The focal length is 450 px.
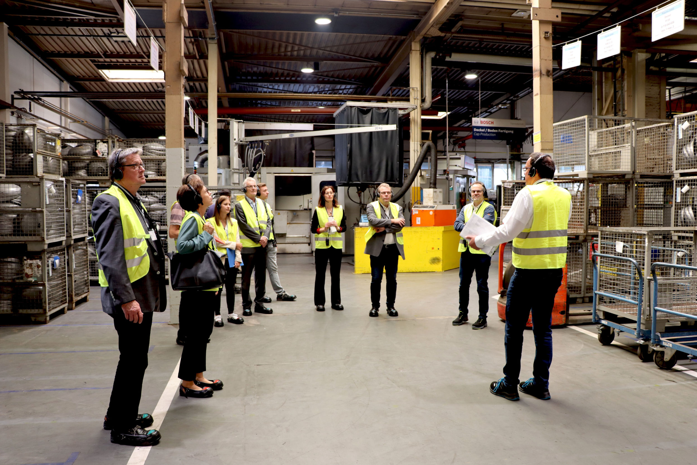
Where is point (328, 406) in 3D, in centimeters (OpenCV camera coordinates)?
(-16, 132, 346)

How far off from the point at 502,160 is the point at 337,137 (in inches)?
600

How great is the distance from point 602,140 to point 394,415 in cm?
557

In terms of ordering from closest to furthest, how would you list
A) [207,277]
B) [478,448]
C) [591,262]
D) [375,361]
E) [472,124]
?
[478,448] → [207,277] → [375,361] → [591,262] → [472,124]

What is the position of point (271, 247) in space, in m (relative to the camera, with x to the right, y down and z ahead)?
(-1.23, 0.24, 7.23)

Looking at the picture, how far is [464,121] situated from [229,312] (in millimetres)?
19244

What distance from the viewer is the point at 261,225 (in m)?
6.42

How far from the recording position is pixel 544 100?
5.67 meters

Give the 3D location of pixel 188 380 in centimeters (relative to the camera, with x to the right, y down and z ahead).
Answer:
(-128, 118, 363)

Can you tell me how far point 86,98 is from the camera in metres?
13.8

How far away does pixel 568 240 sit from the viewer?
6305 mm

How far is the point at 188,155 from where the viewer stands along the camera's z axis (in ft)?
70.6

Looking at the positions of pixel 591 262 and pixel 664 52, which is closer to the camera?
pixel 591 262

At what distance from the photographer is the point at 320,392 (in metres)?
3.73

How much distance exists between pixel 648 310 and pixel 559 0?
7.73 metres

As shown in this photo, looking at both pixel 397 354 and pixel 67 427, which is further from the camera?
pixel 397 354

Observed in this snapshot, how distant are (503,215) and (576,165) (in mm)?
1187

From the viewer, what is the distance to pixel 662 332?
4.45 m

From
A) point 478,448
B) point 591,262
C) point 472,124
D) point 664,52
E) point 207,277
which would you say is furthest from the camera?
point 472,124

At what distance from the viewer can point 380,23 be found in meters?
10.6

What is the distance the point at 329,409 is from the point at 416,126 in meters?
9.29

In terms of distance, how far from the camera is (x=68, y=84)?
1410cm

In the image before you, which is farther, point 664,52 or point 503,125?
point 503,125
